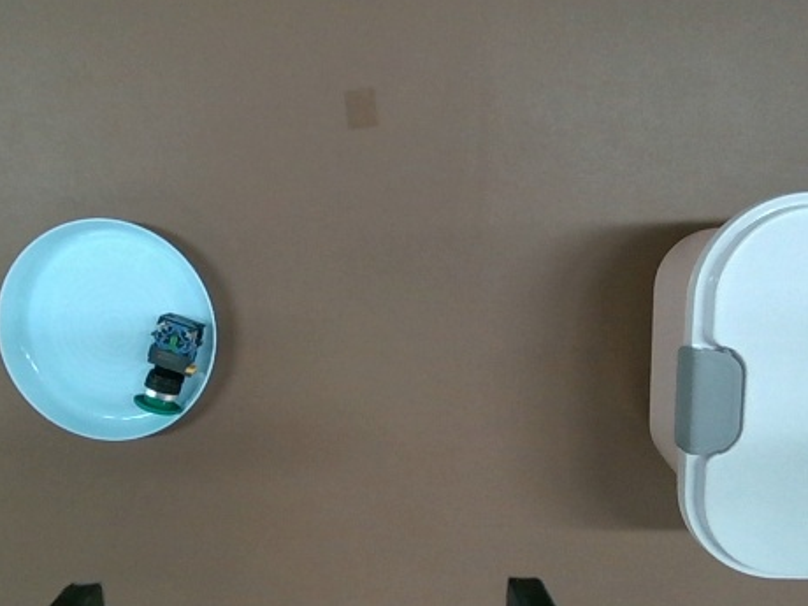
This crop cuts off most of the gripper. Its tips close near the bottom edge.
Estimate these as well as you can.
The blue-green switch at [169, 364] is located 40.6 centimeters from the end effector's fingertips.
